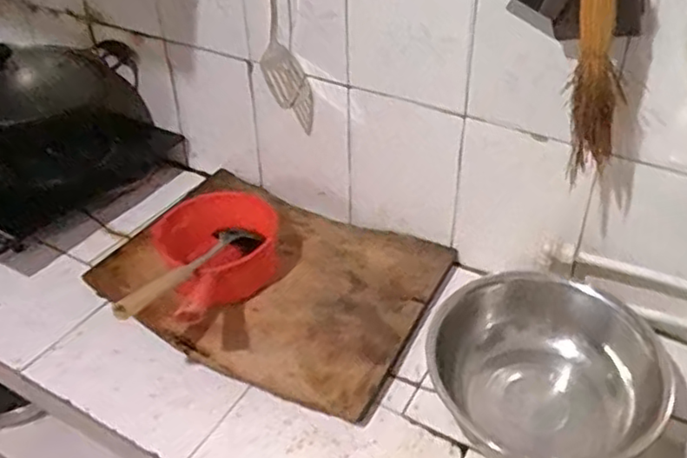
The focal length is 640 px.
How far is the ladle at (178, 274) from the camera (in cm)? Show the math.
Endpoints: (112, 311), (252, 232)
Physical span ~ 23.3 cm
Span in the image = sqrt((252 - 112)**2 + (311 - 232)**2) = 161 px
Distance from the camera = focal length * physical span / span in the image = 640 * 23.3 / 161 = 92.6 cm
